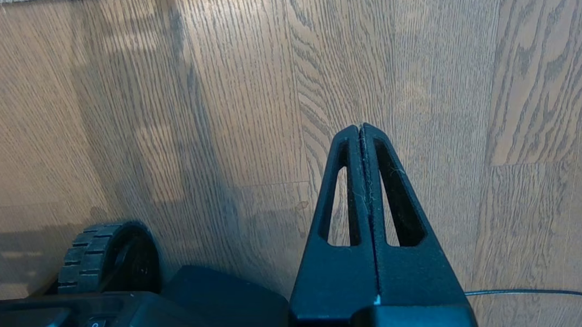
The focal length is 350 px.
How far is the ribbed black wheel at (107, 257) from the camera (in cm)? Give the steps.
Real size ≈ 12.5 cm
Edge pixels: (64, 258), (158, 256)
Size in the image = sqrt((158 - 64)^2 + (258 - 256)^2) = 94 px
Distance from the camera = focal length * real size / size in the image = 350 * 12.5 / 94 = 46.5 cm
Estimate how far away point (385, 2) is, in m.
0.403
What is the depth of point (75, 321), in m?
0.335
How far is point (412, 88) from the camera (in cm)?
44.3
